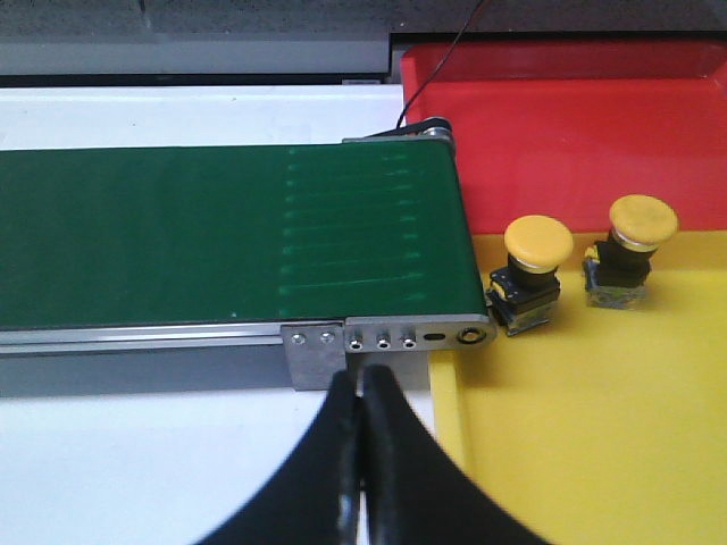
shallower of the spot at pixel (208, 26) and the spot at pixel (90, 203) = The spot at pixel (90, 203)
the spot at pixel (457, 394) to the spot at pixel (208, 26) straight line = 39.7 cm
camera depth of the spot at pixel (642, 34) = 52.4 cm
depth to the spot at pixel (251, 350) = 36.2 cm
measured depth of the spot at pixel (457, 394) = 31.1 cm
the spot at pixel (692, 384) z-depth = 33.8 cm
the spot at pixel (73, 313) camera range = 29.7 cm
the spot at pixel (692, 384) to the spot at pixel (90, 203) straight line = 38.4 cm
